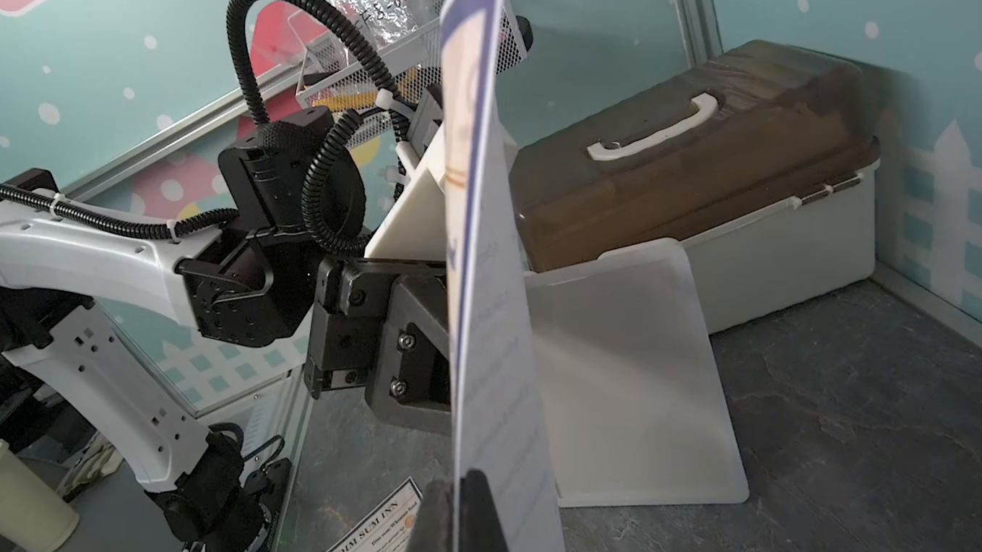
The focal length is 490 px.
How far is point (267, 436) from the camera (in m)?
0.753
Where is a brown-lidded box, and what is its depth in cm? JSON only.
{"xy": [673, 163], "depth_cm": 45.5}
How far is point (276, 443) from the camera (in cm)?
72.7
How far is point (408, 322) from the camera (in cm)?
21.3
